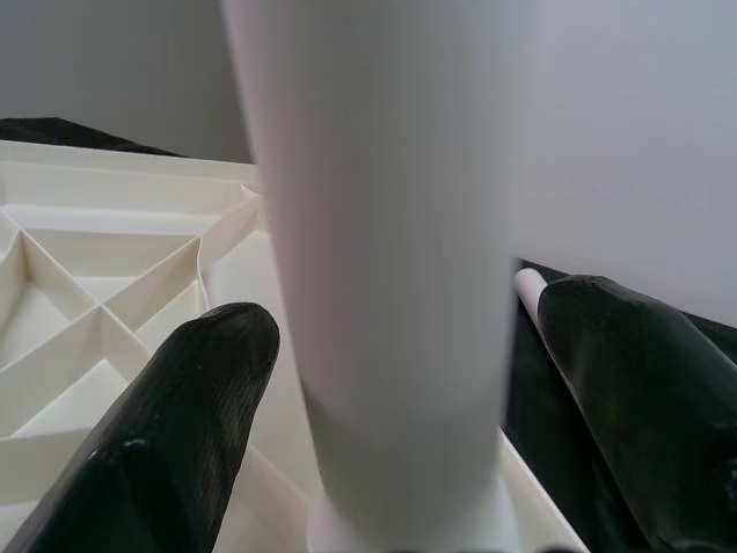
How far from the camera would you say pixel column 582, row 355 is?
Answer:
8.3 centimetres
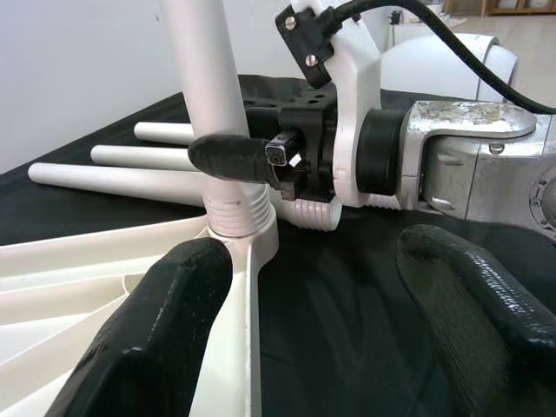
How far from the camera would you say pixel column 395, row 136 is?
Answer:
17.4 centimetres
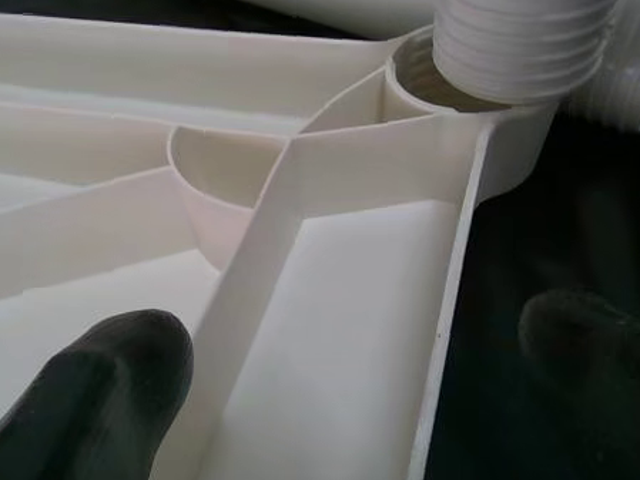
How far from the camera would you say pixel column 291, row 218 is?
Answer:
19.9 centimetres
